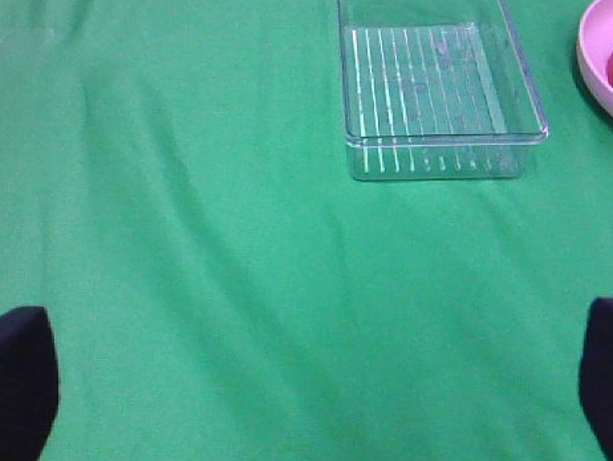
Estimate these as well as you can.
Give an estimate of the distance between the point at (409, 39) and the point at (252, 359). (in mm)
312 millimetres

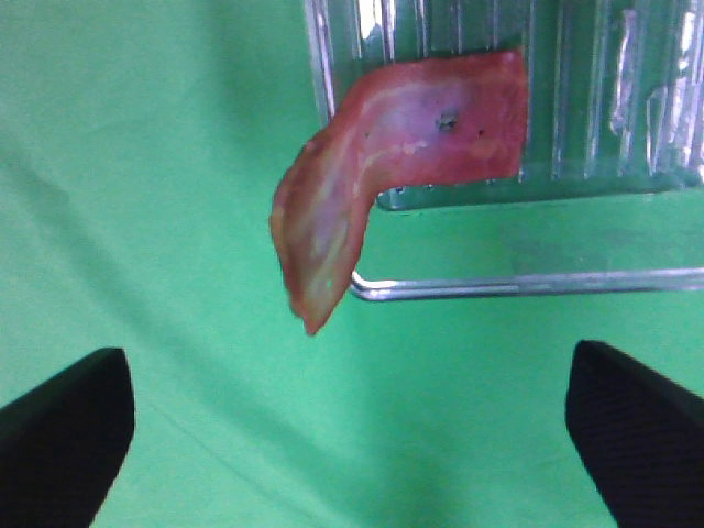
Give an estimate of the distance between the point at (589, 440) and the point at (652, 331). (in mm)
125 millimetres

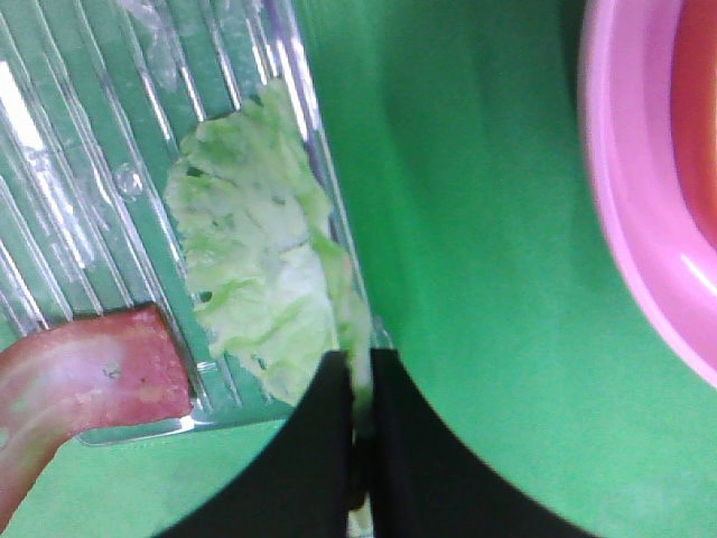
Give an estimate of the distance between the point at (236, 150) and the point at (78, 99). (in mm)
44 millimetres

